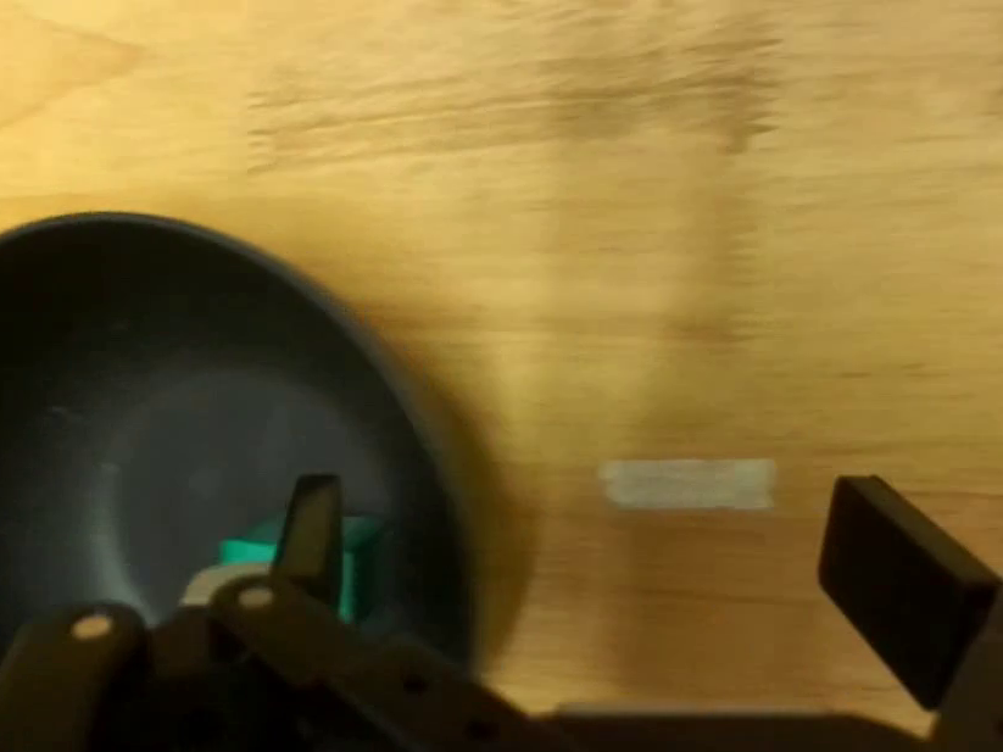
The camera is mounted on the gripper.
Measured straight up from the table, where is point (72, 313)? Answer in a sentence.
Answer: It's 0.029 m up.
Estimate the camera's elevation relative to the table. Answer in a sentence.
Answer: The camera is at 0.230 m.
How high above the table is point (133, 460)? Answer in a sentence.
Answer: It's 0.000 m up.
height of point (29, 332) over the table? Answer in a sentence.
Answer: Its height is 0.031 m.
